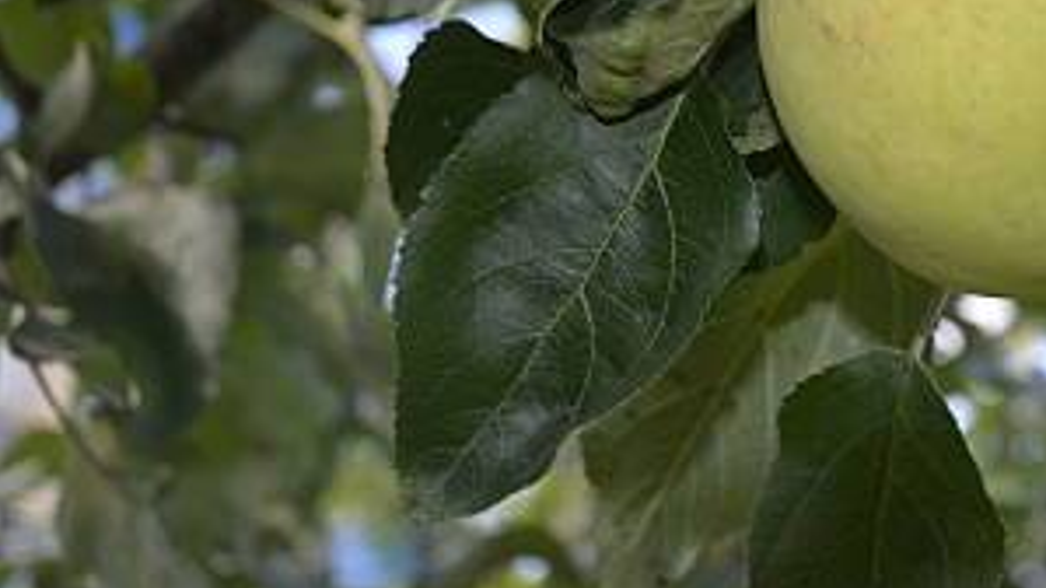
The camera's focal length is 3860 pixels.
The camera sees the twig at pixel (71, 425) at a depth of 81.1 centimetres.
